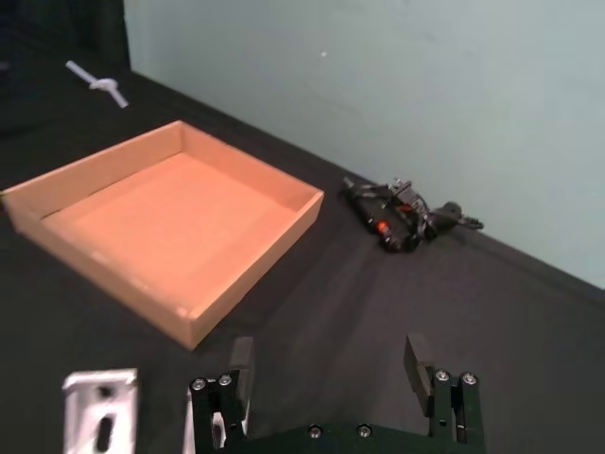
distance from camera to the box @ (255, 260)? Approx. 30.4 cm
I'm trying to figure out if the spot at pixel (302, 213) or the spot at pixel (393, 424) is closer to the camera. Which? The spot at pixel (393, 424)
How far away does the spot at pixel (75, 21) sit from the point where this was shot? Approx. 80.3 cm
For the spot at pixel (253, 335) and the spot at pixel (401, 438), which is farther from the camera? The spot at pixel (253, 335)
